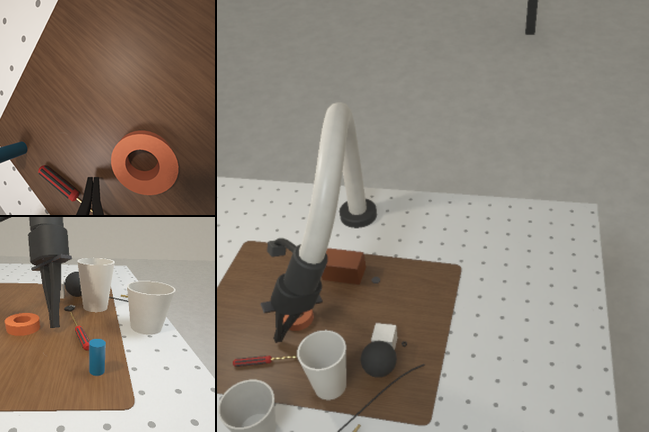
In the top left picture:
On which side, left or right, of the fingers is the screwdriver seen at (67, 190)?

left

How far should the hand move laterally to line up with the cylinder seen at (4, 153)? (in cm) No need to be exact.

left by 13 cm

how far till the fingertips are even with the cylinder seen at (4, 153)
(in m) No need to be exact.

0.03 m

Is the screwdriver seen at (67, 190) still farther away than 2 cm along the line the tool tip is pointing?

nope

